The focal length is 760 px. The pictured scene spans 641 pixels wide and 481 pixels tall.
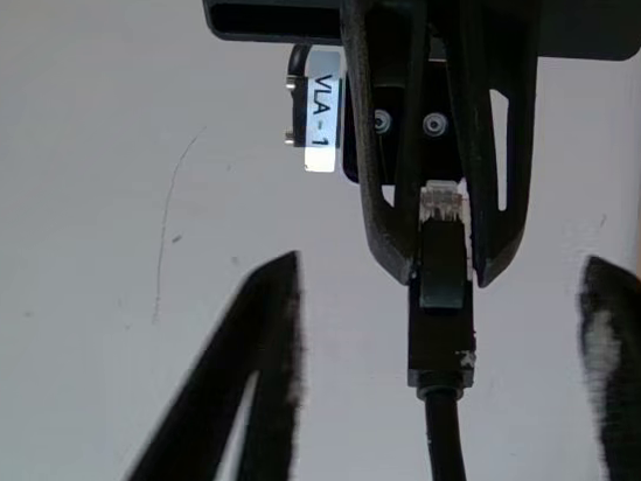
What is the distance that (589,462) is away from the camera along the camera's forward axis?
0.562m

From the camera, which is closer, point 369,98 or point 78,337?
point 369,98

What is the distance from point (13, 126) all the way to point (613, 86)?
49.0cm

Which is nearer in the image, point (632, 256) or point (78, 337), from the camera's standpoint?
point (78, 337)

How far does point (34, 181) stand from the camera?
57.3 centimetres

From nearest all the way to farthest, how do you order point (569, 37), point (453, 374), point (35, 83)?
point (453, 374) < point (569, 37) < point (35, 83)

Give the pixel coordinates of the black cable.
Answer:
(450,468)

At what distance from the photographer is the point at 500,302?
0.588 metres

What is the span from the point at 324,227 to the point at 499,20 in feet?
1.427

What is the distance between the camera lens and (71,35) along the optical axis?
0.608 meters

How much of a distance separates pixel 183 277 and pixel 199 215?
48 millimetres

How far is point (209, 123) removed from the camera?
1.967 ft

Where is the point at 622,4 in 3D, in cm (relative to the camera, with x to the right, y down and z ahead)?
(7.0, -5.4, 17.5)

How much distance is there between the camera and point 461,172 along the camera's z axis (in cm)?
14.6

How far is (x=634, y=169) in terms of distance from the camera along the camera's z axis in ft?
2.099

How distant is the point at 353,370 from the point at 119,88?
0.911 ft

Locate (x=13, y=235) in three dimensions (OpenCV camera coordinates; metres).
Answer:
(-0.219, -0.002, 0.561)

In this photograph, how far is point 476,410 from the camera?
22.17 inches
